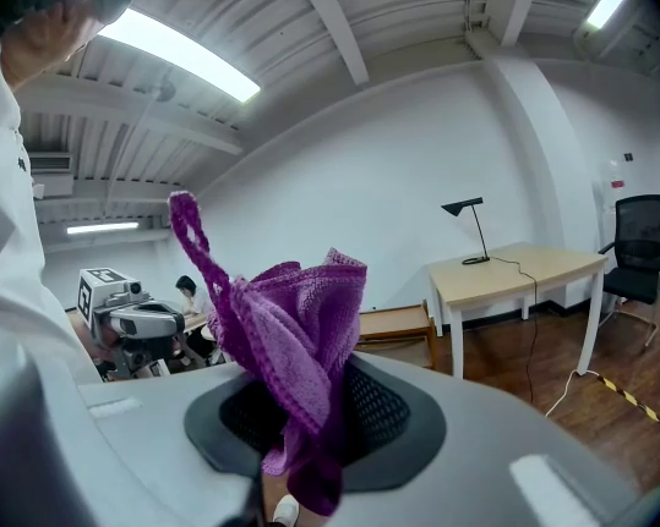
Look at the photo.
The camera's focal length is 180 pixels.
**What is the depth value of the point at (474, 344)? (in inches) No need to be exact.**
I'd estimate 47 in.

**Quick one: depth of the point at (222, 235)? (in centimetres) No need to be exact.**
It's roughly 255 cm from the lens.

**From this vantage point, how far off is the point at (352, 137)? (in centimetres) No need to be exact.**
154 cm or so.

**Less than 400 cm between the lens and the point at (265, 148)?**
Yes.

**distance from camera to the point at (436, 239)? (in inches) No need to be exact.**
The point at (436, 239) sits about 56 in away.

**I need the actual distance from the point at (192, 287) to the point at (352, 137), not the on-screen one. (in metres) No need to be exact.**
Straight line: 2.38 m.

